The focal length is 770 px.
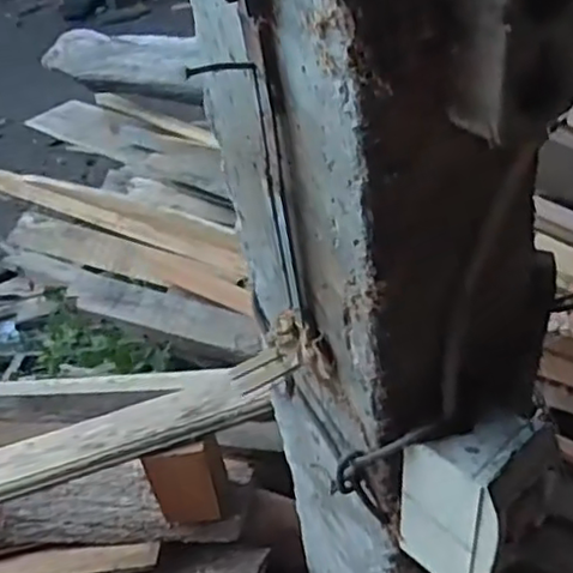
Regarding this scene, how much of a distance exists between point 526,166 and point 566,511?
0.64 meters

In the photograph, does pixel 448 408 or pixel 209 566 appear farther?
pixel 209 566

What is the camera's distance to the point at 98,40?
5.133 feet

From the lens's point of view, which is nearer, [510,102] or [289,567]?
[510,102]

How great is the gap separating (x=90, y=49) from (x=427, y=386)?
4.270 ft

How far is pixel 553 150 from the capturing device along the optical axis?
1058 millimetres

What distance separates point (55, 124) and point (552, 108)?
4.580 ft

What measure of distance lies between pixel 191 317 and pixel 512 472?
0.69 m

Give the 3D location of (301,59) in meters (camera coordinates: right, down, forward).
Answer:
(0.007, -0.109, 0.365)

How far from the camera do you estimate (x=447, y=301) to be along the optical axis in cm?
45.0

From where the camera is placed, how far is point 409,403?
19.01 inches

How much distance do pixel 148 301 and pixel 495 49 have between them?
876 millimetres

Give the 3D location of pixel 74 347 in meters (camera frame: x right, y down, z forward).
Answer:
(-0.427, 0.122, 1.541)

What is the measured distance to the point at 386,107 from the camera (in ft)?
1.14

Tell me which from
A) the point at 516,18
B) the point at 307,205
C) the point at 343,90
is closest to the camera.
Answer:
the point at 516,18

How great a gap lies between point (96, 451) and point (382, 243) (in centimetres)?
53.1

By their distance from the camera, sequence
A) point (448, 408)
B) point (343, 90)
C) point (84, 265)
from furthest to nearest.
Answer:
1. point (84, 265)
2. point (448, 408)
3. point (343, 90)

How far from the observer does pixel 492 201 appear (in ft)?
1.40

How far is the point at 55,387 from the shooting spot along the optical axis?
98.2 centimetres

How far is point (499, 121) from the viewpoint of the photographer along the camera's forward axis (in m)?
0.35

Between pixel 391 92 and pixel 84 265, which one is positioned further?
pixel 84 265

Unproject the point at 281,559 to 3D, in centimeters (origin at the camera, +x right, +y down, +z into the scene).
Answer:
(-0.6, 32.2, 90.4)

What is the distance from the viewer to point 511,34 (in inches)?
12.59
